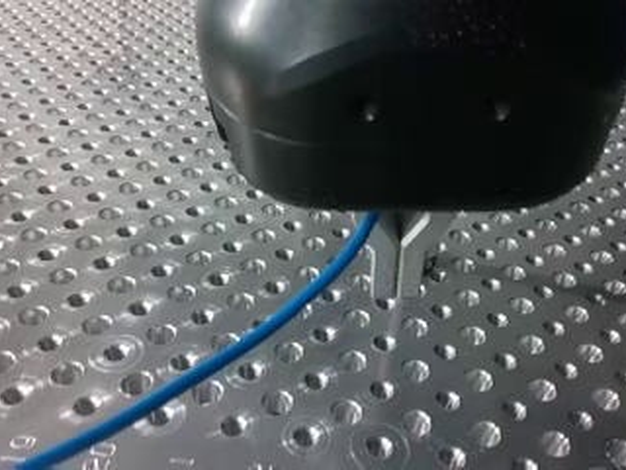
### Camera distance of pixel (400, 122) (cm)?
7.8 cm

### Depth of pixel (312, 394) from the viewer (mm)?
173 mm

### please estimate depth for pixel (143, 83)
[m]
0.351 m

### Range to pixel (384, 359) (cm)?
18.7 cm

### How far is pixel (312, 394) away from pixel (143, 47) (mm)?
300 mm

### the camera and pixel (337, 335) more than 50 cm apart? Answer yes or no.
No

